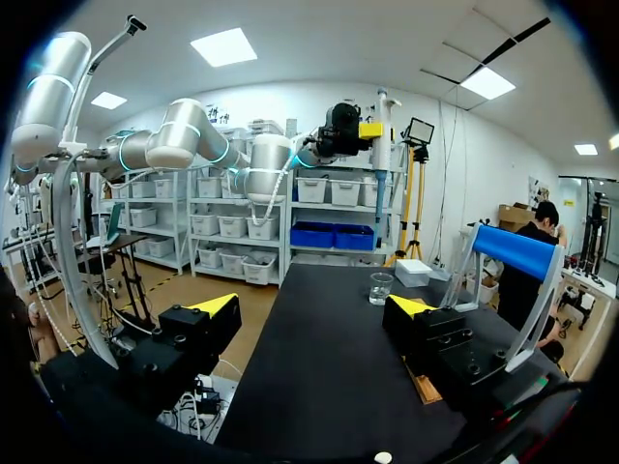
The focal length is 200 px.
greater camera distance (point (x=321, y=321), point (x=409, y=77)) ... Point (x=409, y=77).
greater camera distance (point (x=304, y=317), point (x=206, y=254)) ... Point (x=206, y=254).
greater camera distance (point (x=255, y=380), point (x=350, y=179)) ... Point (x=350, y=179).
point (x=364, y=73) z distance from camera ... 6.5 feet.
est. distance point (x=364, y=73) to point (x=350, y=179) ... 4.7 feet.
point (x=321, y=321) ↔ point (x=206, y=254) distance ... 7.0 feet.
